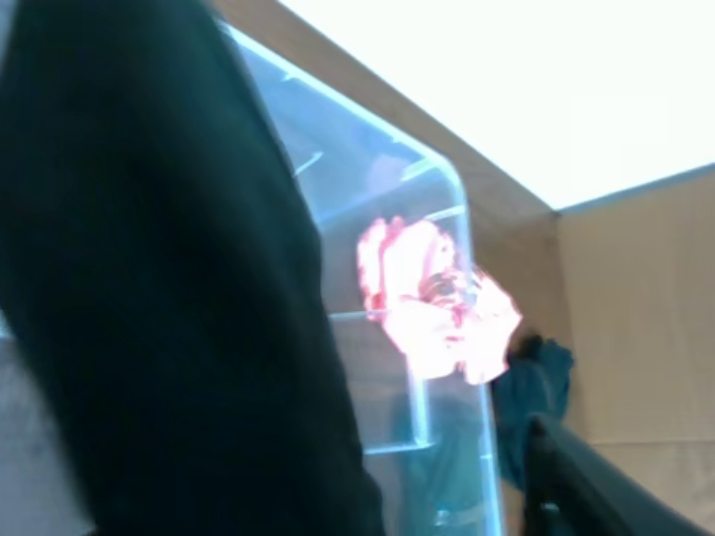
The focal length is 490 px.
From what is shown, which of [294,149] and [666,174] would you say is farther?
[666,174]

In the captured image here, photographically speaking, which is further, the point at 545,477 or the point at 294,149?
the point at 294,149

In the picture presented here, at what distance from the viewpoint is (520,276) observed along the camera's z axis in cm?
75.3

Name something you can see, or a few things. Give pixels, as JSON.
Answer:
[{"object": "black garment", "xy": [160, 300]}]

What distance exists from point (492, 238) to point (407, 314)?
1.084 ft

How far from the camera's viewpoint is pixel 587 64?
0.555 metres

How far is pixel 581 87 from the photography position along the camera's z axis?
0.595m

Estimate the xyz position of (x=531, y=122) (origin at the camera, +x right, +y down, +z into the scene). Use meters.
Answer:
(0.244, -0.204, 0.667)

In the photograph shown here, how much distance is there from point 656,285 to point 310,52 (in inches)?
27.40

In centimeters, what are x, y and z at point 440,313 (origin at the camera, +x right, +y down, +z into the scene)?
(7.6, 4.2, 44.0)

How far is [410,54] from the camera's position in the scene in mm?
524

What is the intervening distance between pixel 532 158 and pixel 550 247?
0.205m

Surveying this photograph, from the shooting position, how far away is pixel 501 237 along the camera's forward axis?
72.9 centimetres

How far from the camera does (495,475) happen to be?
0.904 feet

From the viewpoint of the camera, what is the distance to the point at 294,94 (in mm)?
239

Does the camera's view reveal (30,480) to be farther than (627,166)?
No

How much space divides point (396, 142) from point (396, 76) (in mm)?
307

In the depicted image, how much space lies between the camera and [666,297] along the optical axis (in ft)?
2.588
